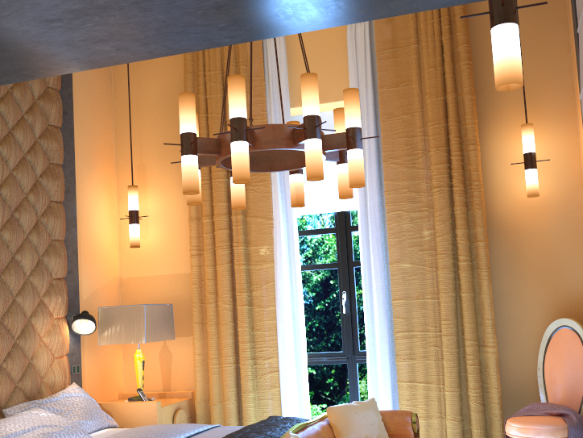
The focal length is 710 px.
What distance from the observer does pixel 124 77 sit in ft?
21.5

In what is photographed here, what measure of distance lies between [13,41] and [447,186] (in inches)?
152

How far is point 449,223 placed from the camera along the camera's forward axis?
5.33 meters

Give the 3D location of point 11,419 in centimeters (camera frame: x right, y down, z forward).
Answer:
(-174, 125, 440)

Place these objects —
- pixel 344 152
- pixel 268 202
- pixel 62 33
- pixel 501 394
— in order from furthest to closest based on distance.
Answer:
pixel 268 202
pixel 501 394
pixel 344 152
pixel 62 33

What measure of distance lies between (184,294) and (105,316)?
0.79 m

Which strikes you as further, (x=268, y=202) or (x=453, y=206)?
(x=268, y=202)

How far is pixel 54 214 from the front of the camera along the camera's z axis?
212 inches

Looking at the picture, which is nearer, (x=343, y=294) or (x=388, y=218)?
(x=388, y=218)

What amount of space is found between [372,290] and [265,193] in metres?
1.18

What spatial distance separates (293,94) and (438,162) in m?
1.41

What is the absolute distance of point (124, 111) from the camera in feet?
21.4

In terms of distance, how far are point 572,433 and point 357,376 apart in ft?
6.13

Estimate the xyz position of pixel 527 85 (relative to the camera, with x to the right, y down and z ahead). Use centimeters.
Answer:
(180, -102, 548)

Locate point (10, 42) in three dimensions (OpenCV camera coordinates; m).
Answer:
(-0.80, -0.50, 2.06)

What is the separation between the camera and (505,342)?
532 cm

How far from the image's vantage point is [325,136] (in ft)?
12.8

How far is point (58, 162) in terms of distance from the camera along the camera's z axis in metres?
5.52

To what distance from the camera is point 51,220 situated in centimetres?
535

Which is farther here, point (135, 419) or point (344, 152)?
point (135, 419)

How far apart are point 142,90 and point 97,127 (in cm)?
54

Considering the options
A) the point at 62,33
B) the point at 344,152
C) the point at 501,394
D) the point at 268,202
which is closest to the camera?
the point at 62,33

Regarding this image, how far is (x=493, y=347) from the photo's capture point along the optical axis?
514 cm
